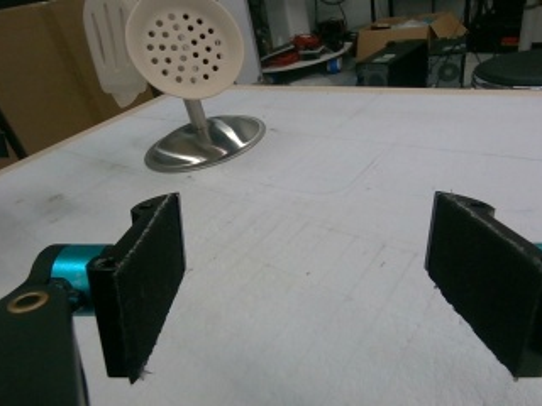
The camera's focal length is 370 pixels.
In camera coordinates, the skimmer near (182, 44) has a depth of 13.0 in.
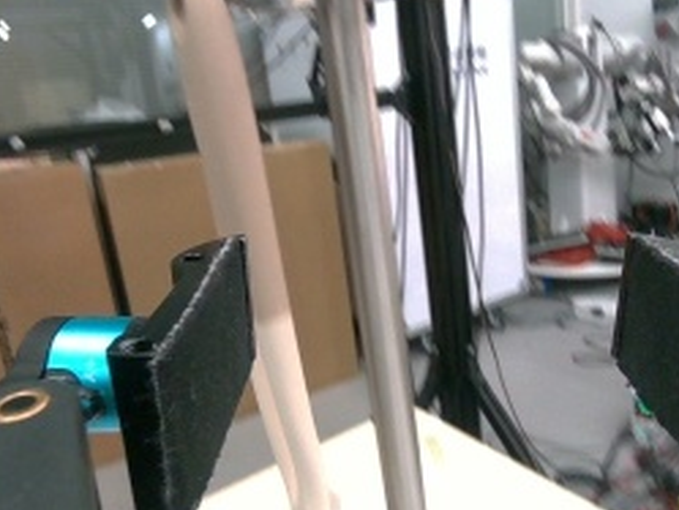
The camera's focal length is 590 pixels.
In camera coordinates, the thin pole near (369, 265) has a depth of 9.1 in.
